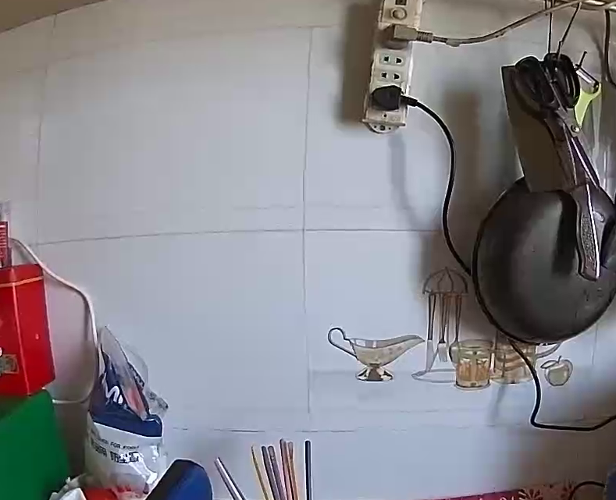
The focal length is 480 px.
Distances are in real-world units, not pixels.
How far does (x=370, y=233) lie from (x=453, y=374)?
0.236m

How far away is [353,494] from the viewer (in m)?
0.677

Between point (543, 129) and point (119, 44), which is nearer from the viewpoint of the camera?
point (543, 129)

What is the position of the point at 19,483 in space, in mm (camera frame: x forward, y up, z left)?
(529, -294, 428)

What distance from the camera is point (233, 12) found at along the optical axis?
645 mm

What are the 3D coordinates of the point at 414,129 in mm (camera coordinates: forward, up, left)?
(634, 167, -139)

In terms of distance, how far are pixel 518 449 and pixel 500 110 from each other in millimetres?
521

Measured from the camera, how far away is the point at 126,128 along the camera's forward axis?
66.9 centimetres

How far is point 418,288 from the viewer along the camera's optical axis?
649mm

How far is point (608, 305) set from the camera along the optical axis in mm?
576

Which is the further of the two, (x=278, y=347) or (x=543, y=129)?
(x=278, y=347)

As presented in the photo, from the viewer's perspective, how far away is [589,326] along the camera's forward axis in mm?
576

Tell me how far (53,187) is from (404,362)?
1.993ft

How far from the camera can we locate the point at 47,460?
1.989 feet

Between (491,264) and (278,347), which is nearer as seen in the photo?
(491,264)

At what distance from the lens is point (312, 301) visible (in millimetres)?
662

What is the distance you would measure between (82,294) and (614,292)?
788 mm

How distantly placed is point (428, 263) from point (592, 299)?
234 mm

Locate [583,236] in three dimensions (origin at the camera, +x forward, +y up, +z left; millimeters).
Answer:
(513, 26, -329)

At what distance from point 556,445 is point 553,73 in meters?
0.565

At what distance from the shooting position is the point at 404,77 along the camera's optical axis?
1.959 feet
